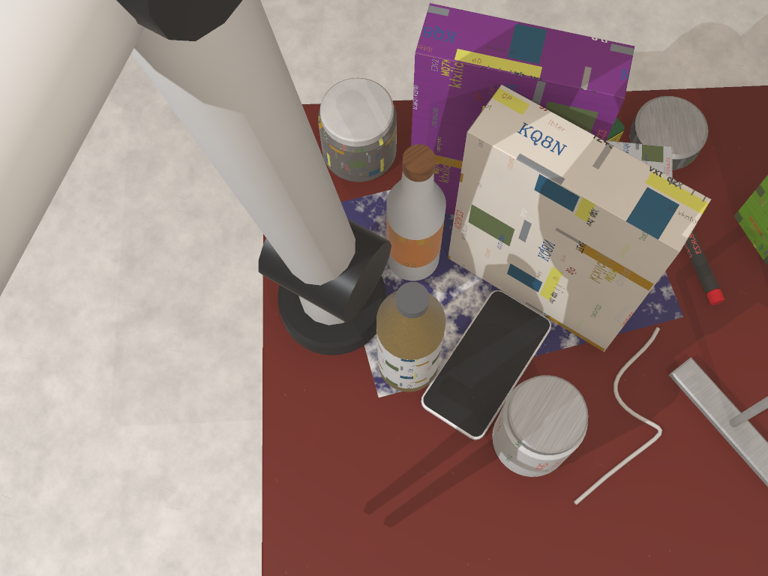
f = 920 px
[request] quick q: the jar at (540, 425) farther from cam than the phone at (486, 364)? Return a boolean.
[reply] False
[request] Which lies at a shorter distance from the camera: the point at (667, 82) or the bottle at (415, 217)? Tell me briefly.
[reply] The bottle at (415, 217).
[request] What's nearer the camera in this picture, the point at (388, 361) or the point at (542, 53)? Tell me briefly.
[reply] Looks like the point at (542, 53).
